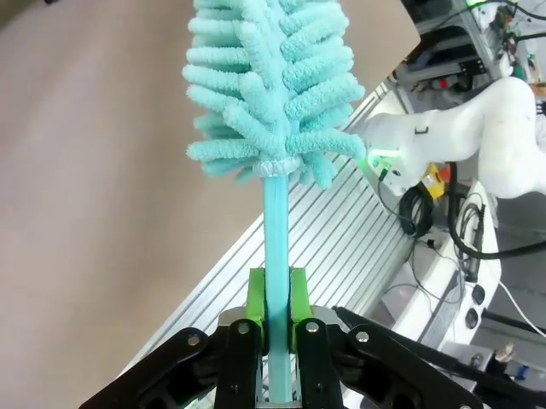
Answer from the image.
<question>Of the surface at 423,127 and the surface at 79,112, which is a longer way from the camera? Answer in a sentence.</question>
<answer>I'd go with the surface at 423,127.</answer>
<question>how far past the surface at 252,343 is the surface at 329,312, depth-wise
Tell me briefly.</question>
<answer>Estimated 0.9 inches.</answer>
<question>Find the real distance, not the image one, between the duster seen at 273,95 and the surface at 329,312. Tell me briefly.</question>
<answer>3.4 inches or so.</answer>
